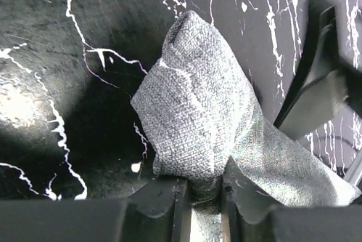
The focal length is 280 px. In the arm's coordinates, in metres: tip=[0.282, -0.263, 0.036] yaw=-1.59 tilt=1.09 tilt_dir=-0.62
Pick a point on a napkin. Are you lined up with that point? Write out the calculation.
Napkin: at (196, 125)
Spot straight below the gripper: (174, 151)
Offset right in the image ≈ -0.028 m, ignoring height (the point only appears right of the landing spot because of the viewpoint)
Offset up in the image ≈ 0.019 m
Image right, in the arm's axes = (cos(yaw), sin(yaw)) = (cos(-1.59), sin(-1.59)) = (-0.019, -1.000)
Image up, in the arm's axes = (-sin(yaw), cos(yaw)) = (1.000, -0.019)
Move = offset right × image right + offset up × image up = -0.028 × (-0.019, -1.000) + 0.019 × (1.000, -0.019) = (0.020, 0.028) m
Target = tip + move = (0.282, -0.263) + (0.020, 0.028) = (0.302, -0.235) m
Length of the move = √(0.020² + 0.028²) = 0.034 m
Lined up (within 0.02 m)? 0.034 ≥ 0.02, so no
